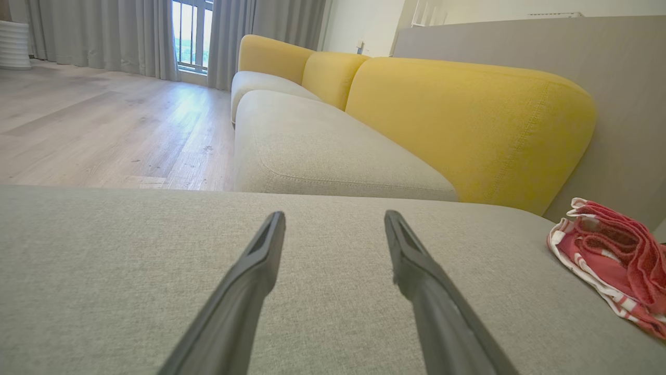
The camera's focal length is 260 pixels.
### Distance of the garment seen at (614, 255) from the lens?
29.0 cm

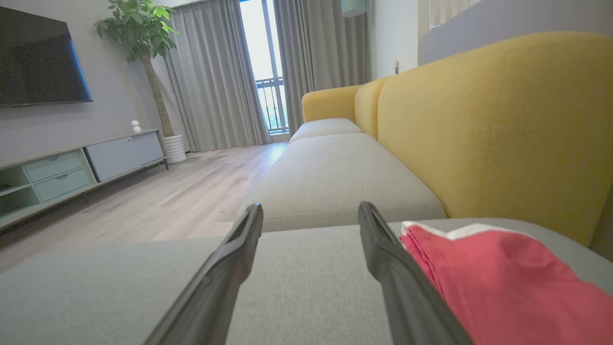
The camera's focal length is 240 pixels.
### Distance of the potted plant seen at (143, 33) from the lens?
258.6 cm

